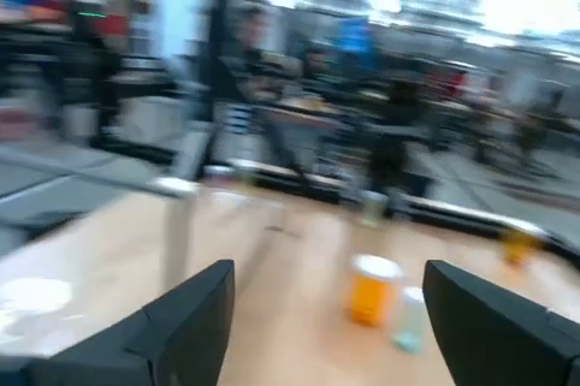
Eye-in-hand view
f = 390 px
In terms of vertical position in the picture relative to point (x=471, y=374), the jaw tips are further up.
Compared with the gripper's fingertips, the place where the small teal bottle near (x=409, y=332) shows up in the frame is lower.
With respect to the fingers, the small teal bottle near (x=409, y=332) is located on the right.
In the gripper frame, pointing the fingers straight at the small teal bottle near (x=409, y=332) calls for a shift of 0.107 m right and 0.195 m down.
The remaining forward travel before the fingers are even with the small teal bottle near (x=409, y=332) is 0.233 m.
